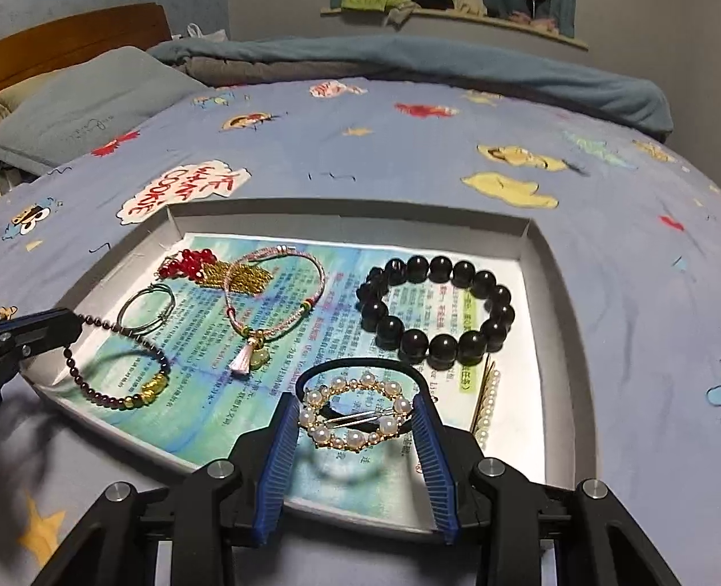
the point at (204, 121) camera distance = 63 centimetres
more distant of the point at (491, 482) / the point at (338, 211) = The point at (338, 211)
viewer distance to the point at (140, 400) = 15 centimetres
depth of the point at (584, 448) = 10 centimetres
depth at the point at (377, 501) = 12 centimetres
